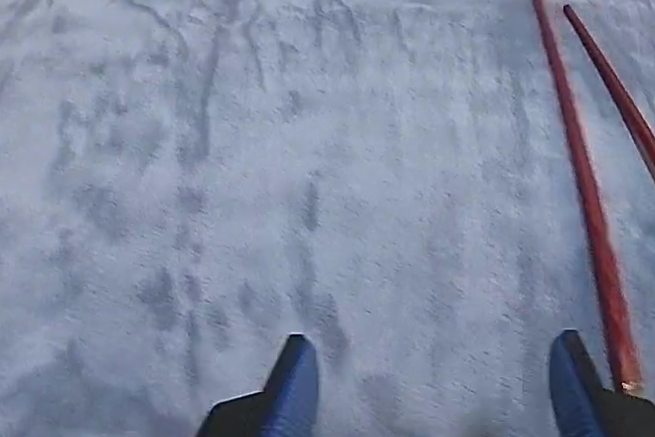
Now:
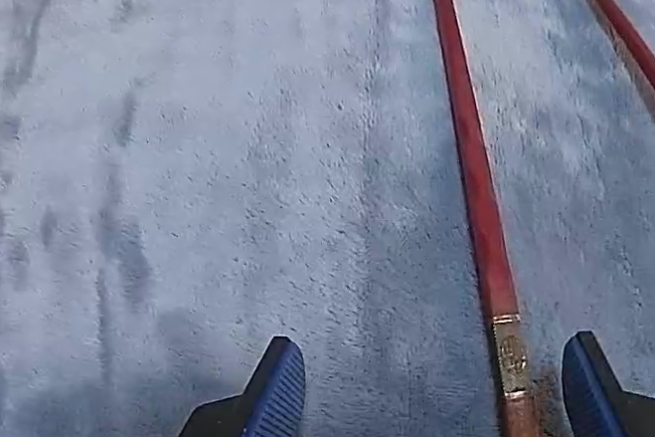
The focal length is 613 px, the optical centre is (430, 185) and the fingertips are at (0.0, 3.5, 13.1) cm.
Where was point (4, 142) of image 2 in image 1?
[190, 215]
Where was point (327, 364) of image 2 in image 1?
[500, 418]
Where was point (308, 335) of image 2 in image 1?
[484, 396]
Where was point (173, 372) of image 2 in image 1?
[375, 424]
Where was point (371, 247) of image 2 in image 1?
[529, 328]
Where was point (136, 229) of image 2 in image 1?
[332, 304]
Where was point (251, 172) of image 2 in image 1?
[429, 262]
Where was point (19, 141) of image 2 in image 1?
[206, 216]
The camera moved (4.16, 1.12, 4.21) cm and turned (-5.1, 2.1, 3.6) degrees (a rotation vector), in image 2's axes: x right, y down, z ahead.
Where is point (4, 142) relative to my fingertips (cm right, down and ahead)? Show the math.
Match in image 1: (190, 215)
Lens distortion: too large to triangulate
Estimated depth ≈ 15.6 cm
Right of the camera ≈ -13.2 cm
Down from the camera ≈ -1.3 cm
Offset = (right, down, depth) - fingertips = (-13.2, -1.3, 15.6) - (0.0, 3.5, 13.1) = (-13.2, -4.8, 2.5) cm
Is that point where the fingertips would close? no
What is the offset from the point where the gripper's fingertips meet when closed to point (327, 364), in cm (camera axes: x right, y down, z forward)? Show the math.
Match in image 1: (500, 418)
Lens distortion: large, but it mostly cancels out here
Without the rotation = (500, 418) rotated by (5.1, -2.1, -3.6) degrees = (488, 353)
Shift in x = 488 - 327 = 161 px
Pixels from centre = 488 - 430 = 58 px
Depth = (focal length · move right - pixels from centre · move ahead) / shift = (613 · 4.16 - 58 · 4.21) / 161 = (2550.08 - 244.18) / 161 = 2305.9 / 161 = 14.3 cm
Right of the camera ≈ -2.5 cm
Down from the camera ≈ 4.4 cm
Offset = (right, down, depth) - fingertips = (-2.5, 4.4, 14.3) - (0.0, 3.5, 13.1) = (-2.5, 0.9, 1.2) cm
Is that point where the fingertips would close? maybe
